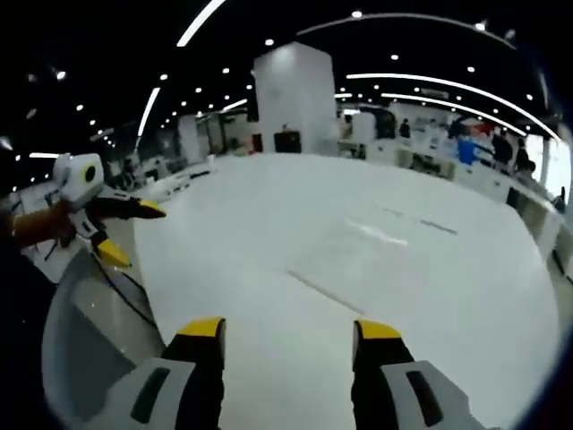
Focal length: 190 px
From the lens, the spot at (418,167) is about 3297 mm away.
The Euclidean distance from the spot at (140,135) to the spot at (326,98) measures 4348 mm.
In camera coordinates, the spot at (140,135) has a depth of 3210 mm.
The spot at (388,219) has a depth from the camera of 436 mm.
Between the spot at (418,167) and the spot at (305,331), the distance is 4445 mm.
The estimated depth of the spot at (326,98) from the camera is 2435 mm.
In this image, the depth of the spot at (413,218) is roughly 436 mm.
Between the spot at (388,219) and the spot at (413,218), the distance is 86 mm.
